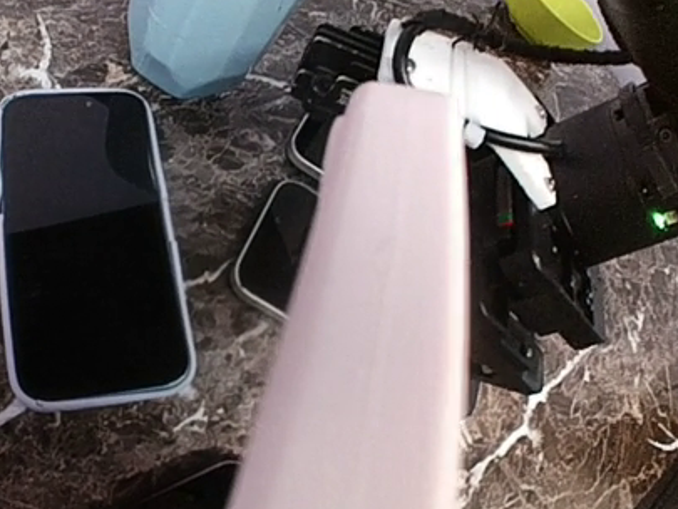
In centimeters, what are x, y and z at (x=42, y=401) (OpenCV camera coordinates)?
(-10.8, 5.4, 18.7)

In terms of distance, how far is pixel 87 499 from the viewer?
0.190m

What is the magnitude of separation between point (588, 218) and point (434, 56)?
0.251 feet

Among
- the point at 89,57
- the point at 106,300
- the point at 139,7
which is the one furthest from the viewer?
the point at 89,57

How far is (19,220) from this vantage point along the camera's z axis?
0.210 metres

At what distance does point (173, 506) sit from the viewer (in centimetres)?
19.5

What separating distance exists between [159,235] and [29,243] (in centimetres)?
5.6

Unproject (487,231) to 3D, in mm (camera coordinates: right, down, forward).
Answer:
(50, -8, 190)

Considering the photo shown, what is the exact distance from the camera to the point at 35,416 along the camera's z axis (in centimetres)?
19.3

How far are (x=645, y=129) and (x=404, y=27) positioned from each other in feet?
0.286

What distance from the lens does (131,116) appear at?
0.843 ft

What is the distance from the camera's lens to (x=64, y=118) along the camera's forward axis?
240 millimetres

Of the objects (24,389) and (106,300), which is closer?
(24,389)

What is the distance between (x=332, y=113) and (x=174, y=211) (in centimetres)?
11.1

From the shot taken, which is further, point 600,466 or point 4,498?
point 600,466

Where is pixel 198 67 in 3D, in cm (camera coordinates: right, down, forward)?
(-6.5, -9.0, 26.0)

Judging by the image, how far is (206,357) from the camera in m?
0.239

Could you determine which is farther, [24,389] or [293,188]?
[293,188]

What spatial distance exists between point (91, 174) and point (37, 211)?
1.19 inches

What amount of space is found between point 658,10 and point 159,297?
0.202 meters

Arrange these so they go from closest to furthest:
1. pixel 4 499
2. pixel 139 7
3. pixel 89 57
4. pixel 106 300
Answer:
pixel 4 499, pixel 106 300, pixel 139 7, pixel 89 57

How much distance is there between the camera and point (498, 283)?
0.622 feet

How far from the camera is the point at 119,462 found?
20.2cm
